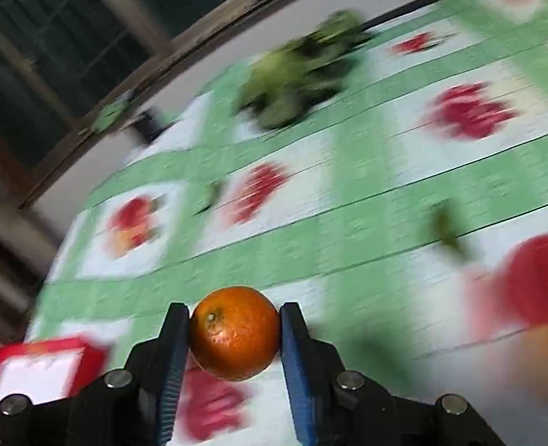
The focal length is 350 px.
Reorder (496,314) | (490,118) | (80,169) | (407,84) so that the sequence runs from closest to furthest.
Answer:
1. (496,314)
2. (490,118)
3. (407,84)
4. (80,169)

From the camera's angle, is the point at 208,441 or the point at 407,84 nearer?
the point at 208,441

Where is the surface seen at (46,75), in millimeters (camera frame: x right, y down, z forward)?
(-1127, -761, 1394)

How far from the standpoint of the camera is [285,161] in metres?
0.360

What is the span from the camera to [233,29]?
45.80 inches

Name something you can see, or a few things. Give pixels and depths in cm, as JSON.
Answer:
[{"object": "tablecloth", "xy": [378, 203], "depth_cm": 23.9}, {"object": "green leaves", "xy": [297, 83], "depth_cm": 41.3}, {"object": "red-rimmed tray", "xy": [35, 369], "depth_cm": 32.4}, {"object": "orange mandarin", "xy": [233, 333], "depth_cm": 10.3}]

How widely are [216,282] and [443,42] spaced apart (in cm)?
37.8

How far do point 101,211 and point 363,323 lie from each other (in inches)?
16.66

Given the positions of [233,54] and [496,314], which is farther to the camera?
[233,54]

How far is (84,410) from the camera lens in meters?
0.058

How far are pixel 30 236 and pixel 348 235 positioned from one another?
199.7 centimetres

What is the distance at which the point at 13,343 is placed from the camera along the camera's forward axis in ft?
4.268

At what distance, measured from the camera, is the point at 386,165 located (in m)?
0.262

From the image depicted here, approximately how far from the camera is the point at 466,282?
161 millimetres

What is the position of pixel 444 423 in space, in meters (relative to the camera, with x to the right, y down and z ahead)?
(0.038, 0.042, 0.060)

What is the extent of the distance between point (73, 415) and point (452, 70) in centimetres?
38.3

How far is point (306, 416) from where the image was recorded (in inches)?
2.71

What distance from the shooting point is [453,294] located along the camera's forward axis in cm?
16.1
